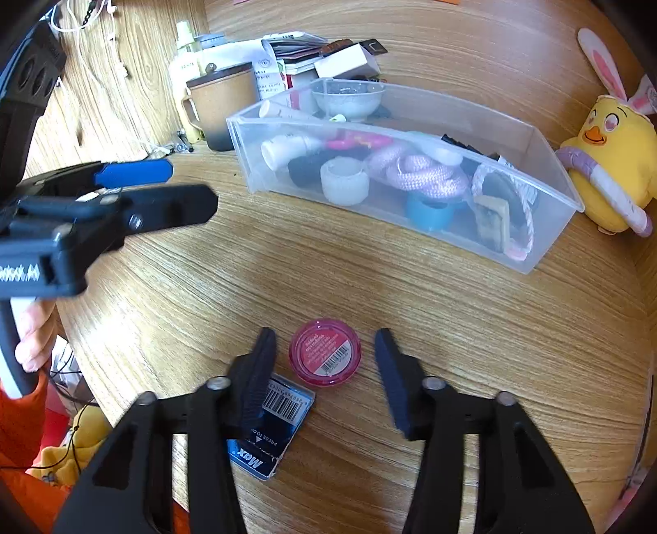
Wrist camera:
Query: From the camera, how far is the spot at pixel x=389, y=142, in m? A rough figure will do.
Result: 0.13 m
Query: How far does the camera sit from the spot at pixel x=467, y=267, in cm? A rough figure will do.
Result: 16 cm
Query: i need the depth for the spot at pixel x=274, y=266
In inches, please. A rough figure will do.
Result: 7 in
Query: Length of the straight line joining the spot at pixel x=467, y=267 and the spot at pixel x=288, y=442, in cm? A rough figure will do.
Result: 15 cm
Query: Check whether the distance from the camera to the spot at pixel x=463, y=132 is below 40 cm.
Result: Yep
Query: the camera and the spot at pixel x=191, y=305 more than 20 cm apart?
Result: Nope
